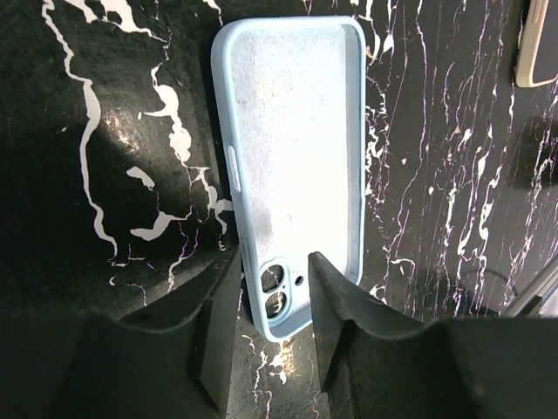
Operator: How far into the scene is the surface at x=364, y=263, counting from the camera? Give it in centimeters. Digits only.
Robot: 22.9
Operator: Calculate the distance from the surface at x=291, y=144 to the surface at x=331, y=168. Give it in centimeters. Digits only.
Robot: 3.1
Operator: What's nearer the camera in this picture, the surface at x=291, y=144 or the surface at x=335, y=368?
Robot: surface at x=335, y=368
Operator: How far is the surface at x=207, y=171 from me, looking through this camera? Give it in centimeters. Digits only.
Robot: 13.9
Operator: Please compute the straight-line distance between the surface at x=207, y=171 and the surface at x=335, y=368. Give it in centimeters. Digits only.
Robot: 8.9
